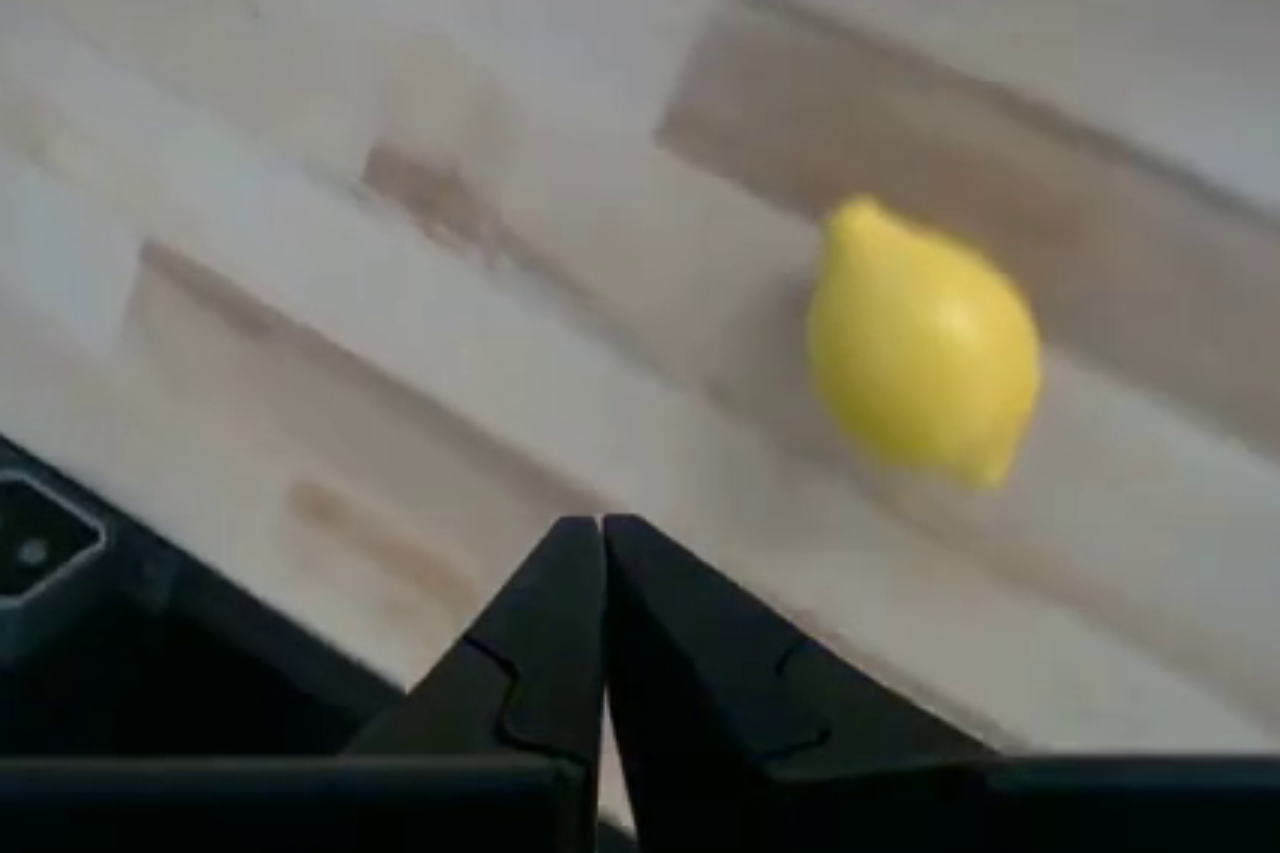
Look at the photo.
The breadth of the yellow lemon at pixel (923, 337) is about 4.7 centimeters.
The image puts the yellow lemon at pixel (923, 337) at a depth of 18.9 centimeters.
